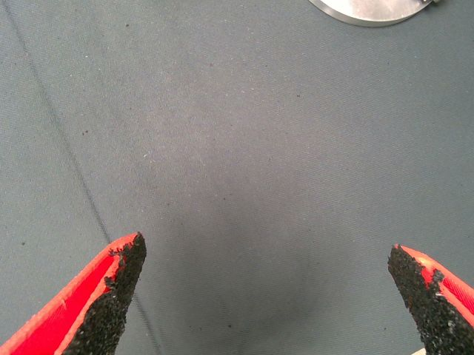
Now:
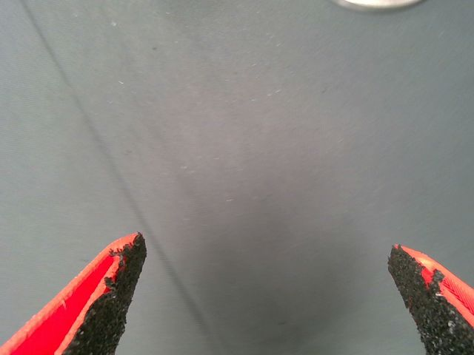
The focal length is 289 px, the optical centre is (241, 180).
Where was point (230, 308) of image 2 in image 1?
[178, 307]
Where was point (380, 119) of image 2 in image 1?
[349, 131]
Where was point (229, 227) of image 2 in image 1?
[186, 223]
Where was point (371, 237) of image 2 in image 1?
[328, 247]
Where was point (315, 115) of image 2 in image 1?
[286, 119]
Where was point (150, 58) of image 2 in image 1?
[122, 35]
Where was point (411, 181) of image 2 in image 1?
[372, 195]
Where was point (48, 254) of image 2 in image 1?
out of view
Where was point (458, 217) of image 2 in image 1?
[412, 235]
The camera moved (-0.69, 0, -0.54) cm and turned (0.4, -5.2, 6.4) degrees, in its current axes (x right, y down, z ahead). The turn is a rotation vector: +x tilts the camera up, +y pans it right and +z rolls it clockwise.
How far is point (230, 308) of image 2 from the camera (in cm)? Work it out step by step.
In image 1: (178, 307)
Lens distortion: small
With the camera's turn undone = (178, 307) rotated by (-0.4, 5.2, -6.4) degrees = (219, 312)
Shift in x = 219 - 230 = -11 px
Pixels from centre = 219 - 241 = -22 px
Depth = (focal length · move right - pixels from centre · move ahead) / shift = (289 · (-0.69) - (-22) · (-0.54)) / (-11) = (-199.41 - 11.88) / (-11) = -211.29 / (-11) = 19.2 cm
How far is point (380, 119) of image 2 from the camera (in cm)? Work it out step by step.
In image 1: (349, 131)
Lens distortion: small
With the camera's turn undone = (349, 131) rotated by (-0.4, 5.2, -6.4) degrees = (373, 118)
Shift in x = 373 - 380 = -7 px, too small to triangulate
Estimated depth ≈ 19.5 cm
